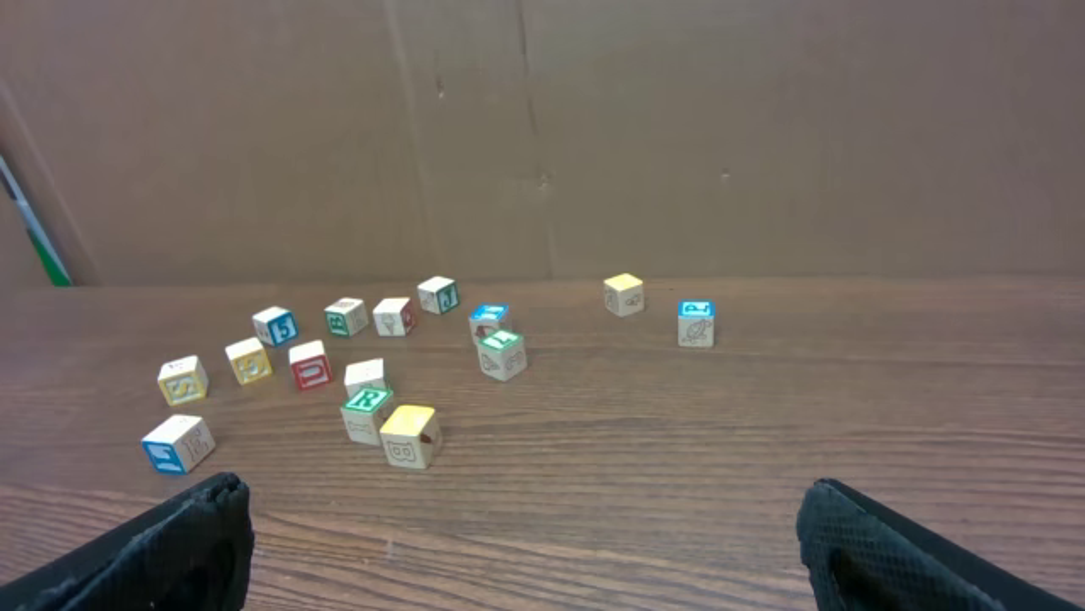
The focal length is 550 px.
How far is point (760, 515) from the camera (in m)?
0.311
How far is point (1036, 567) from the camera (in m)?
0.263
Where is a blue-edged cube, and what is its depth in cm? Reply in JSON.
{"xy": [492, 313], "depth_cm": 51.8}
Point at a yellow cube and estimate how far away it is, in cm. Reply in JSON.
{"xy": [246, 353], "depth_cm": 50.7}
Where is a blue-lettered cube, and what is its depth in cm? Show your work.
Position in the image: (695, 311)
Edge pixels: (696, 301), (696, 347)
Size in the image = 347 - 301 = 46 px
Actual size ≈ 4.0 cm
Depth = focal length · actual size / size in the image = 550 · 4.0 / 46 = 47.8 cm
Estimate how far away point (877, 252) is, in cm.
55.2
